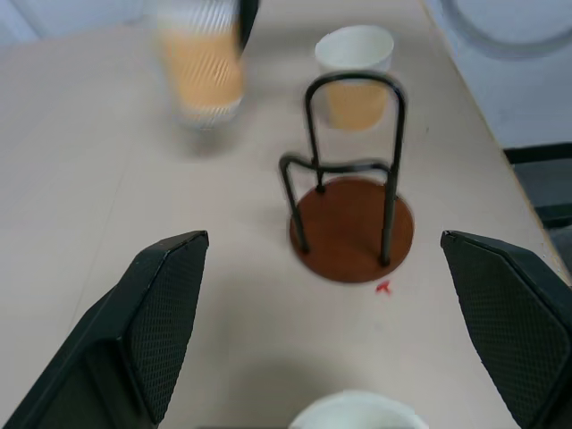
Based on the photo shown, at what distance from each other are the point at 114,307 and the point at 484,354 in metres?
0.081

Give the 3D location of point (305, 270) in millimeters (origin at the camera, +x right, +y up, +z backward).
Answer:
(15, -43, -283)

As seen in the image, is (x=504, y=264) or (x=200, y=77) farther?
(x=200, y=77)

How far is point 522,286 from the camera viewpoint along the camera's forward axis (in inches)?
2.69

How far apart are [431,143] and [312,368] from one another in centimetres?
23.7

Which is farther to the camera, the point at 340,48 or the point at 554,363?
the point at 340,48

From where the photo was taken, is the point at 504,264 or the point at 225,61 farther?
the point at 225,61

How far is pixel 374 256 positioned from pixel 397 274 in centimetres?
2.1

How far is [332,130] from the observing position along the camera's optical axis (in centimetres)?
37.3

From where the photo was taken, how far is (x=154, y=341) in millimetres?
67

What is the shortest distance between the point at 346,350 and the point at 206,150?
9.85 inches

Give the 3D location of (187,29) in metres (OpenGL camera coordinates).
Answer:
(-0.066, 0.126, -0.234)

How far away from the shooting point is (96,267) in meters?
0.321

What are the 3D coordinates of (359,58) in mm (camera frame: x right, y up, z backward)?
(73, 157, -346)

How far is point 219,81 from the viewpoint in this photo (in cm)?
26.6

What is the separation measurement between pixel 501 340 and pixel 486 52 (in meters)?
0.924

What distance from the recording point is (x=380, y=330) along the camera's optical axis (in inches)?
9.78

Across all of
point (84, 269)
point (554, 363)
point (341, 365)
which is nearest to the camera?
point (554, 363)

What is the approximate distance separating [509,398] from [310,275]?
0.686 feet

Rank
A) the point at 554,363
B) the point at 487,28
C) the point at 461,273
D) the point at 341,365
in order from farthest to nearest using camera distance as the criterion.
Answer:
the point at 487,28
the point at 341,365
the point at 461,273
the point at 554,363

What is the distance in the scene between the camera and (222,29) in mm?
238

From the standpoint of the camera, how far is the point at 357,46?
34.2cm

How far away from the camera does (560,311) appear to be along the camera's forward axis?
0.198 feet
